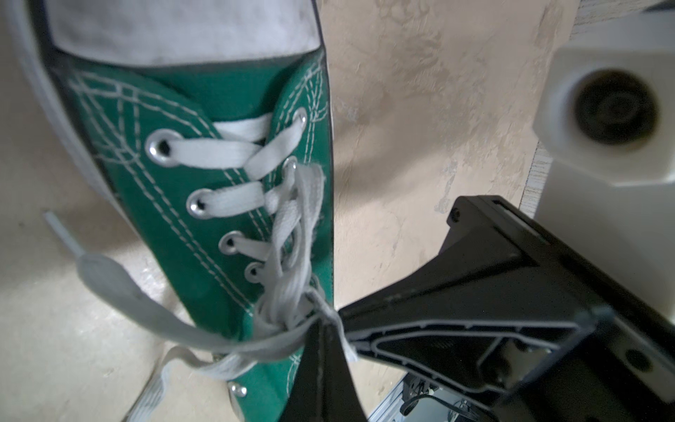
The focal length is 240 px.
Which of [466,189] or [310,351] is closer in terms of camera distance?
[310,351]

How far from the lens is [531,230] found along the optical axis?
0.363 ft

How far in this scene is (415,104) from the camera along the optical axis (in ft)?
0.595

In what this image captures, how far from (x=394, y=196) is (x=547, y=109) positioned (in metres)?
0.126

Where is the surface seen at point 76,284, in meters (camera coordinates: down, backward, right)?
(0.029, -0.090, -0.095)

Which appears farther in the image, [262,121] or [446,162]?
[446,162]

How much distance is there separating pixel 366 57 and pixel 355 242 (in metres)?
0.119

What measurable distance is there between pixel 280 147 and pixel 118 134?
0.138ft

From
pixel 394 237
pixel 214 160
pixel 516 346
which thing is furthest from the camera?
pixel 394 237

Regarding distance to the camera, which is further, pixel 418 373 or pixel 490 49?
pixel 490 49

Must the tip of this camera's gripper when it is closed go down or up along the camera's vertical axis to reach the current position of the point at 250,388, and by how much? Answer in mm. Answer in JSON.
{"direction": "down", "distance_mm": 24}

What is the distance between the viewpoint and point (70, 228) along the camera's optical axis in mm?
85

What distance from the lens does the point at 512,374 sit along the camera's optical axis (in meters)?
0.095

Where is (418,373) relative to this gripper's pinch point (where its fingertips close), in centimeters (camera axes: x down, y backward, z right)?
(2.0, -1.1, 4.2)

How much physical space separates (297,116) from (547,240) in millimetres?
121

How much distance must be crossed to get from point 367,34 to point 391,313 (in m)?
0.139

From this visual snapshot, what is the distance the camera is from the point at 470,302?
0.086 m

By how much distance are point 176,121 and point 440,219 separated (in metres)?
0.271

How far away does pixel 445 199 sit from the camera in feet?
0.857

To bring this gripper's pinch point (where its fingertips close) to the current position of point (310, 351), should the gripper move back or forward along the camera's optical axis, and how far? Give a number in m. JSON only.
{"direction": "back", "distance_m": 0.017}

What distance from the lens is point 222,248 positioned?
8.2 cm

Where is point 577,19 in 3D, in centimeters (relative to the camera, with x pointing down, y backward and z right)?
(-27.7, -38.2, 41.1)

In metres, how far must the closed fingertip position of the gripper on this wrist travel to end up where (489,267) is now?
0.072

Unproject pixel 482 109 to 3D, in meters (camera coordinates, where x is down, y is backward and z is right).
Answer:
(-0.094, -0.251, 0.168)

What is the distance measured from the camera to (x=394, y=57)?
0.507ft

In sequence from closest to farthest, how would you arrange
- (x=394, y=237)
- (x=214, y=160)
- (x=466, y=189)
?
(x=214, y=160)
(x=394, y=237)
(x=466, y=189)

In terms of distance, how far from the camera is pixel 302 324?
8.4 cm
